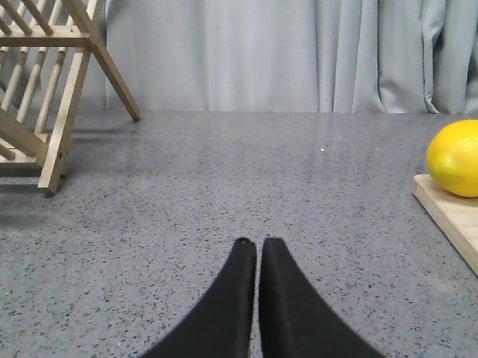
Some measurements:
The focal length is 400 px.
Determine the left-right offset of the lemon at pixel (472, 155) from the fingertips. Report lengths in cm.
17.1 cm to the right to line up with the lemon at pixel (472, 155).
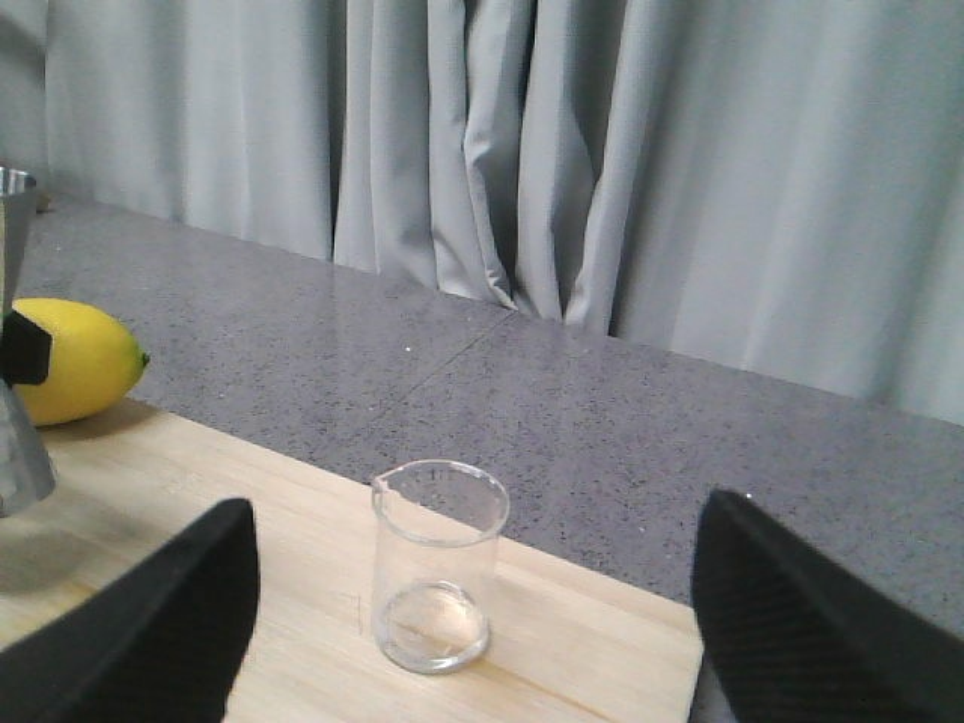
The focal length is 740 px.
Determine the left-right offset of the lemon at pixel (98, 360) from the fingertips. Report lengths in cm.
18.9 cm to the left to line up with the lemon at pixel (98, 360).
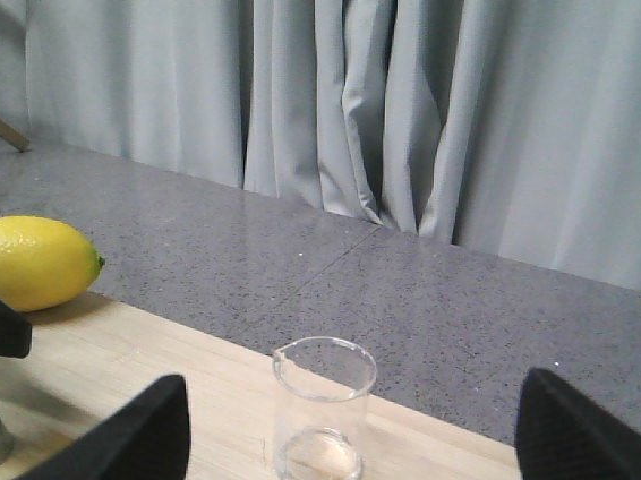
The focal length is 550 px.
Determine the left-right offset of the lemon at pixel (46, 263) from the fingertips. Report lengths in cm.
19.8 cm to the left to line up with the lemon at pixel (46, 263).
